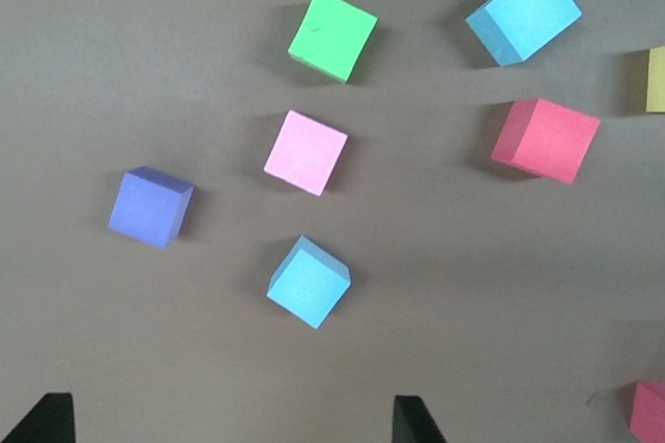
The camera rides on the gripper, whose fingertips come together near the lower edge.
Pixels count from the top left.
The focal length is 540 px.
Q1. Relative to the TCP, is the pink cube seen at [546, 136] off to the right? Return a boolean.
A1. True

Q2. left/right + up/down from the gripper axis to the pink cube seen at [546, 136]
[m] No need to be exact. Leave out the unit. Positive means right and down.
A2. 0.26, -0.11

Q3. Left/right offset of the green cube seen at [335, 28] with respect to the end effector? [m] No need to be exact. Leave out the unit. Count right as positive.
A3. 0.07

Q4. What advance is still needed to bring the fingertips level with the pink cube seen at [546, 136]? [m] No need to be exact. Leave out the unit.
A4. 0.33

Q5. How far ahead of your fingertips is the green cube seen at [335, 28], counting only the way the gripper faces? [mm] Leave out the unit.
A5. 337

